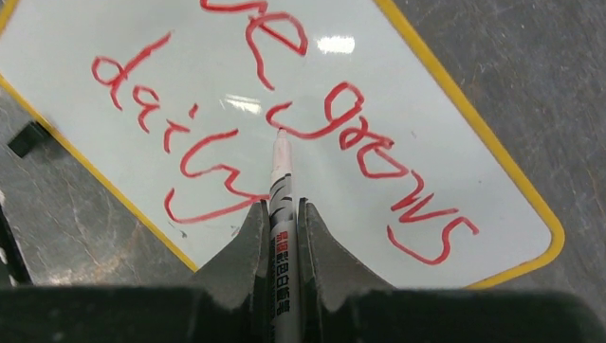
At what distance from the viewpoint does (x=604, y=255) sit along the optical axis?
45.2 cm

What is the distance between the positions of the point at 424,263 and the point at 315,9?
0.151 metres

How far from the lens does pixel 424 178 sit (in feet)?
0.694

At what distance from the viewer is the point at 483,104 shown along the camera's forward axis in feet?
1.309

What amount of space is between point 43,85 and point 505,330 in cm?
28.3

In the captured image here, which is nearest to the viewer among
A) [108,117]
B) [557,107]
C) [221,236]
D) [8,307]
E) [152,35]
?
[8,307]

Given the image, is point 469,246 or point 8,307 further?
point 469,246

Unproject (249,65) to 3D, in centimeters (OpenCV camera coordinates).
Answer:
(-2.7, -5.4, 20.7)

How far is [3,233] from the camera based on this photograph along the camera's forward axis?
10.73 inches

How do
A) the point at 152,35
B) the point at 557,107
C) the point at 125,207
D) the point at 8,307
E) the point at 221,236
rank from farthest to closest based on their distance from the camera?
1. the point at 557,107
2. the point at 125,207
3. the point at 221,236
4. the point at 152,35
5. the point at 8,307

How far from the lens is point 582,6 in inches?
17.33

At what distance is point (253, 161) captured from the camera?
0.234m

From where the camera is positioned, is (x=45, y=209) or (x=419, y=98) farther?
(x=45, y=209)

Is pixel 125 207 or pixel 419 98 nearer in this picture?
pixel 419 98

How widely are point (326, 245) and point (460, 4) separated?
1.211 ft

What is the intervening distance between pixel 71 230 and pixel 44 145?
0.206 ft

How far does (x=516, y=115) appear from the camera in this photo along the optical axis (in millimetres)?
412

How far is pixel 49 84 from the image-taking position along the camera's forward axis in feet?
0.797

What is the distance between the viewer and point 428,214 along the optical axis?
0.724ft

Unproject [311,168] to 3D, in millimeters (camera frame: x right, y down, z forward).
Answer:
(5, -2, 226)

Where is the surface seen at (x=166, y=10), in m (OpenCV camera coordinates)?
(-0.069, -0.081, 0.203)

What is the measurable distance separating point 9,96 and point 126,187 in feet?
0.344

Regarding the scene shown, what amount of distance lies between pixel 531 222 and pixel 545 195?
255 mm
